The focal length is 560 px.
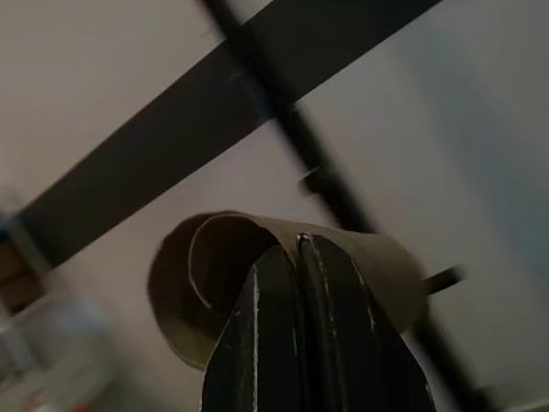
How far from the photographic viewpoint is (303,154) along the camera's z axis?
2.153 feet

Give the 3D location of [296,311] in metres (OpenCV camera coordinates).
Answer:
(0.003, 0.015, 0.082)

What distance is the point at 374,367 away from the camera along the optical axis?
74 millimetres

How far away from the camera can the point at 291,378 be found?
0.07 metres

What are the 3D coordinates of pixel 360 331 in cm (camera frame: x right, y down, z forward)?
(1.2, 1.7, 7.9)

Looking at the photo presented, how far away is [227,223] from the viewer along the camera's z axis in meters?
0.12

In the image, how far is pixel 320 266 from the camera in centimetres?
9.3

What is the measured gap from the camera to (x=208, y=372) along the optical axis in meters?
0.08

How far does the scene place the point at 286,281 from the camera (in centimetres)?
8.8

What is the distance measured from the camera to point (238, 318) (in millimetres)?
82

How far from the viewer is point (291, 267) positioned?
9.3 centimetres

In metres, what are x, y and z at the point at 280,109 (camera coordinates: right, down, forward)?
(0.006, -0.113, 0.656)
